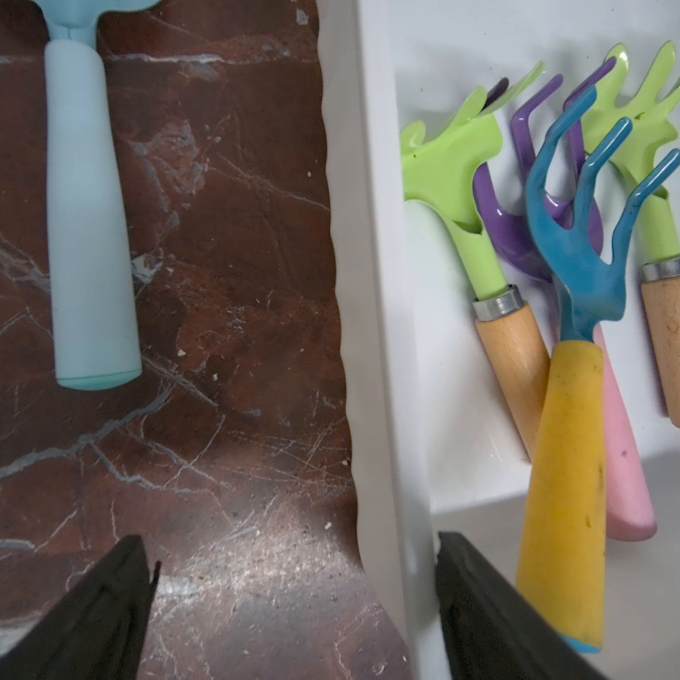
Do I correct left or right to get aligned with the pink handle at column 626, row 471? Reply in plain English.
That's right.

How far in the gripper's pointing direction does the pink handle at column 626, row 471 lie beyond the fingertips in inches? Reply in plain English.
2.8 inches along the approach axis.

